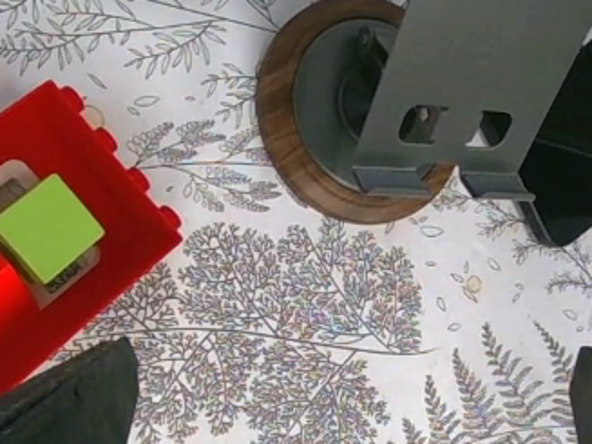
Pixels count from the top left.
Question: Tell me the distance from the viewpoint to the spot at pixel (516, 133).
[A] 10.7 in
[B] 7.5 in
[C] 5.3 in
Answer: A

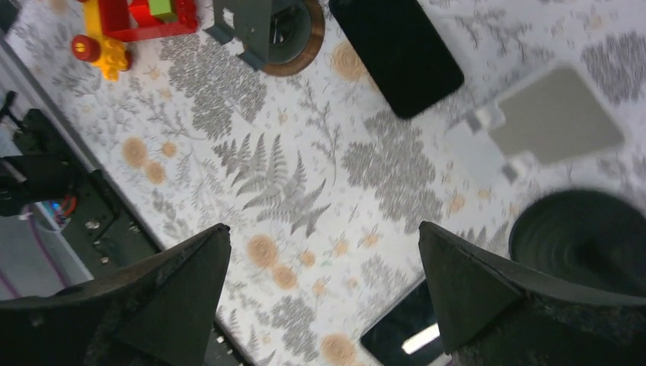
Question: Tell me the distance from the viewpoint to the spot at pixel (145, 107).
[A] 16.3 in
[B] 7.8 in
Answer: A

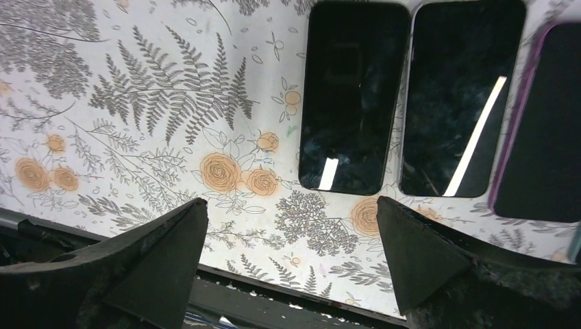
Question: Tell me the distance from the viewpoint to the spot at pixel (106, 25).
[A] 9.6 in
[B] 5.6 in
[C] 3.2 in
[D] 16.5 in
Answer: A

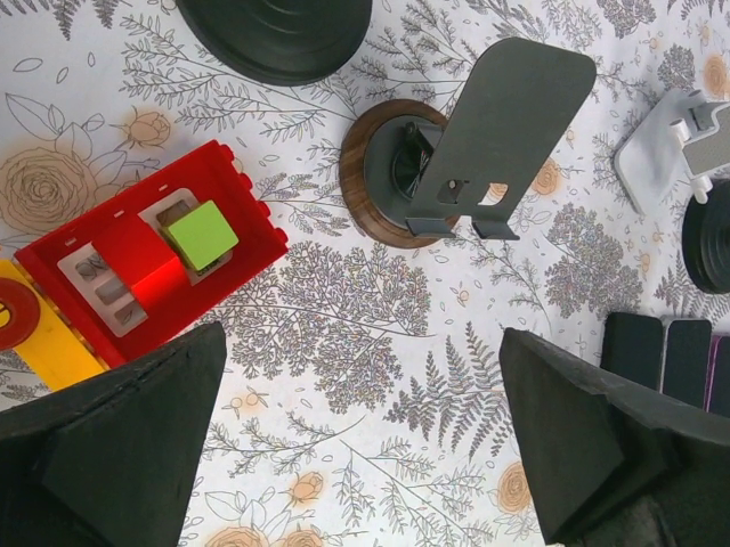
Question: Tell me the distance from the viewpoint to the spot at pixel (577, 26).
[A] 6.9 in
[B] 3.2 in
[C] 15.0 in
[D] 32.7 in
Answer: C

